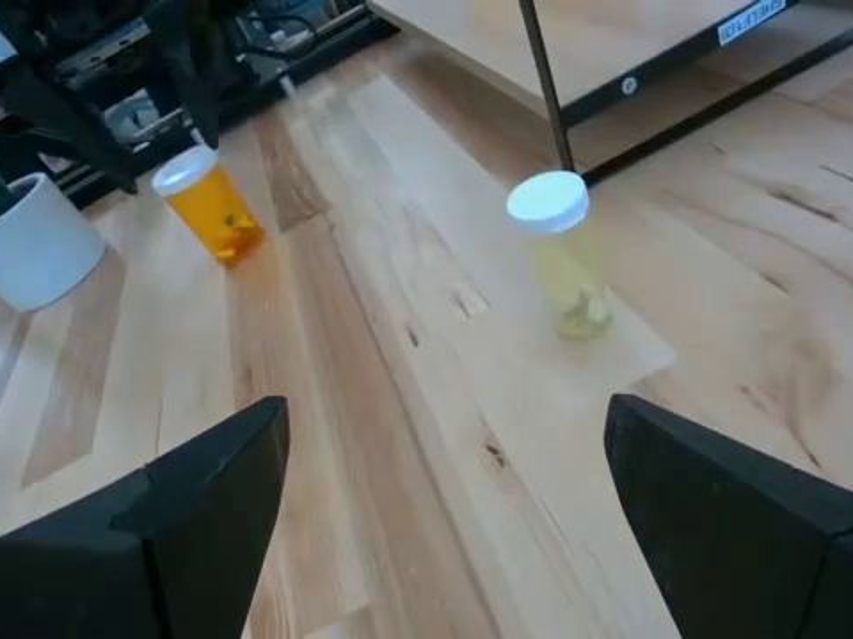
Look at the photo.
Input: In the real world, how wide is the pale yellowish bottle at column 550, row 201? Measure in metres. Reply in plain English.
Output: Measured across, the pale yellowish bottle at column 550, row 201 comes to 0.024 m.
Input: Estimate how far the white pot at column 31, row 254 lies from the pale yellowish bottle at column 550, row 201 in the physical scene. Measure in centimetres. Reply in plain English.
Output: The estimated distance from the white pot at column 31, row 254 to the pale yellowish bottle at column 550, row 201 is 42.5 cm.
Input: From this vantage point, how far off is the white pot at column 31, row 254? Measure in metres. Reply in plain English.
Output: The distance between the lens and the white pot at column 31, row 254 is 0.451 m.
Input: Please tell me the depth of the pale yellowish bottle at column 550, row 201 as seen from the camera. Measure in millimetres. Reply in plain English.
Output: The distance from the camera to the pale yellowish bottle at column 550, row 201 is 190 mm.
